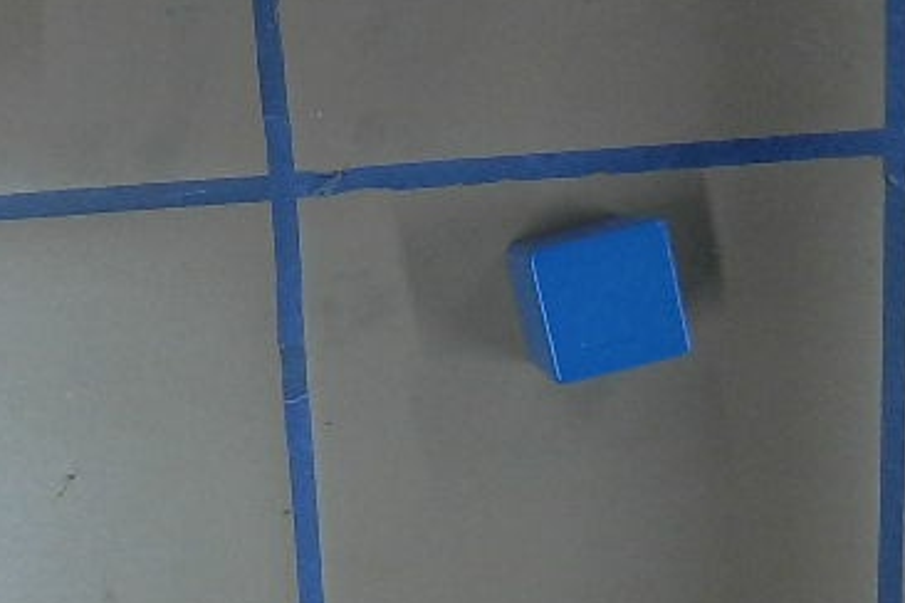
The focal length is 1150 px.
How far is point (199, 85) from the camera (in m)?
0.44
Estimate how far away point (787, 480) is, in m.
0.46
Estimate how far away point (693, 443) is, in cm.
46.1
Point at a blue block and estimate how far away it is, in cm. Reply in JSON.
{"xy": [597, 292], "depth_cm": 40.1}
